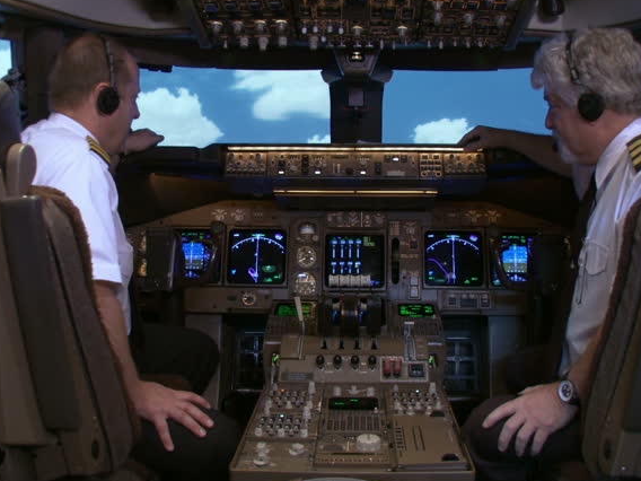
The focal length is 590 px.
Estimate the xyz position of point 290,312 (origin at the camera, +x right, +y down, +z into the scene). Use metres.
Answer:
(-0.13, 0.33, 2.72)

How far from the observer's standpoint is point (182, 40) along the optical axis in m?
2.76

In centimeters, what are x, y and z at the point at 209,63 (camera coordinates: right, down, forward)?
(-53, -86, 288)

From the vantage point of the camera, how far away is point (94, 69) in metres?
1.69

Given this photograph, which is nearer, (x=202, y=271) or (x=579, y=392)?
(x=579, y=392)

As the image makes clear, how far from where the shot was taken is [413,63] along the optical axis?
2852 millimetres

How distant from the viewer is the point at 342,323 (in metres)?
2.39

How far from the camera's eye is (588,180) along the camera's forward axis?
195 cm

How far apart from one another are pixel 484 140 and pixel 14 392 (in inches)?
75.0

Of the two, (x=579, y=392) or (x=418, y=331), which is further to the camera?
(x=418, y=331)

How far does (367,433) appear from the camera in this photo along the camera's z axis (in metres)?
1.69

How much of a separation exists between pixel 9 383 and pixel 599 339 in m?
1.16

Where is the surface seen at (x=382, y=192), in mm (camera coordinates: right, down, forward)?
(278, -215, 2629)

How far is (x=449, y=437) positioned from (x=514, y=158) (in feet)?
4.25

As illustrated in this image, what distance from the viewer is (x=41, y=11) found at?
7.37 ft

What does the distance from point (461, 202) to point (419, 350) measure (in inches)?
34.6

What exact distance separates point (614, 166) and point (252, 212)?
5.94 feet

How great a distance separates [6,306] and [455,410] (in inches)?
87.4

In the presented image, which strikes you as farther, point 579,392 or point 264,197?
point 264,197

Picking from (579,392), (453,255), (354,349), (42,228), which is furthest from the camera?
(453,255)

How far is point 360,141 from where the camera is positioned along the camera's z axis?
2738 millimetres

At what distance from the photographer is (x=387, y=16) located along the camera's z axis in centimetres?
220

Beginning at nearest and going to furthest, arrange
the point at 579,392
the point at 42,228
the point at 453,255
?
the point at 42,228 → the point at 579,392 → the point at 453,255
